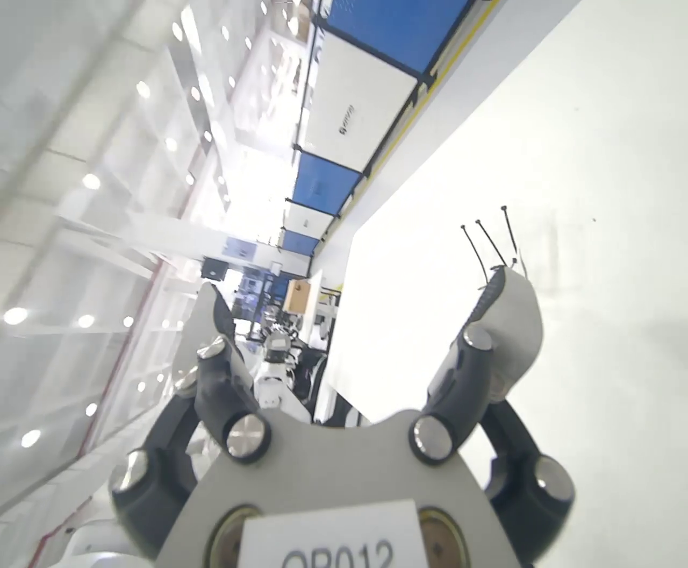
Q1. how far the surface at (191, 49) from the surface at (385, 37)
In cm, please.
A1. The direct distance between the surface at (191, 49) and the surface at (385, 37) works out to 569 centimeters.

Q2. farther from camera: the surface at (396, 252) or the surface at (385, 37)?
A2. Of the surface at (396, 252) and the surface at (385, 37), the more remote from the camera is the surface at (385, 37).

Q3. For this image, determine the depth of the surface at (535, 150). In cm, please.
A3. The camera is separated from the surface at (535, 150) by 30 centimeters.

Q4. From the camera, how far is the surface at (315, 26), in cm?
A4. From the viewpoint of this photo, the surface at (315, 26) is 182 centimeters away.

Q5. Tell me the distance between the camera and the surface at (402, 54). In cm, please.
A5. The depth of the surface at (402, 54) is 189 centimeters.

Q6. Not the pixel distance, the real one: how far is the surface at (535, 150) from the surface at (402, 54), in cm?
A6. The distance separating the surface at (535, 150) and the surface at (402, 54) is roughly 223 centimeters.

Q7. Any idea how far the surface at (315, 26) is from the surface at (601, 364), in cm?
A7. A straight line from the surface at (315, 26) to the surface at (601, 364) would be 256 centimeters long.

